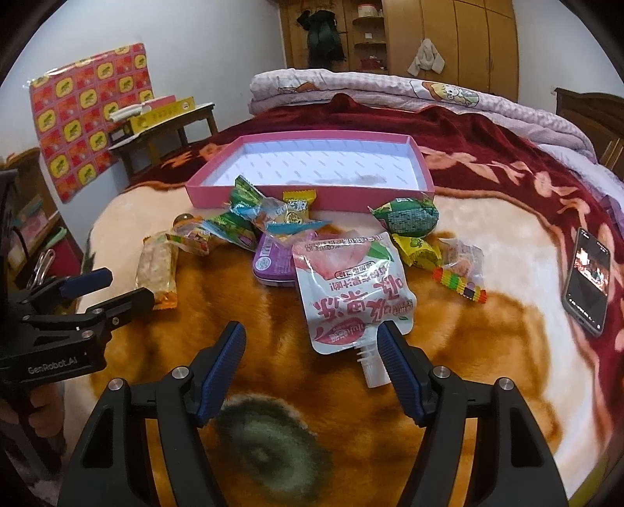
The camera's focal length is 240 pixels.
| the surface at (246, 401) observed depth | 0.122 m |
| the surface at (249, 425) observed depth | 0.112 m |
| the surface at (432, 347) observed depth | 0.134 m |
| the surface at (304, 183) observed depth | 0.280 m |
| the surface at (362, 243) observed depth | 0.153 m |
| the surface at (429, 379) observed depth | 0.069 m |
